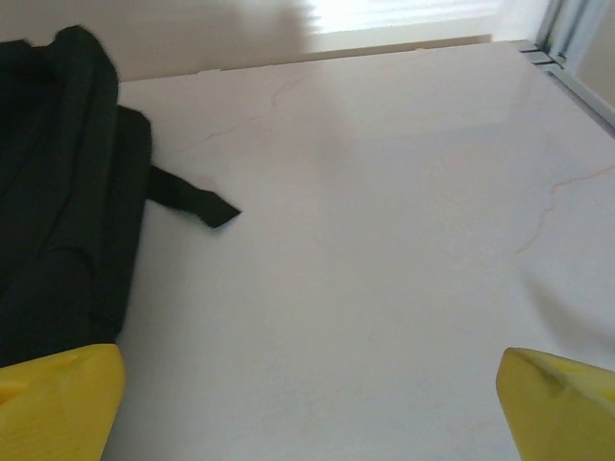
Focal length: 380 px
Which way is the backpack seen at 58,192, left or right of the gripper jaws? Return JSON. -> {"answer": "left"}
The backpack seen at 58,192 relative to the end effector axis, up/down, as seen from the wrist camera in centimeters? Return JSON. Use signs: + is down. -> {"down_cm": -0.8}
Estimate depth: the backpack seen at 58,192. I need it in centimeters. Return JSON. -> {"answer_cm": 17.9}
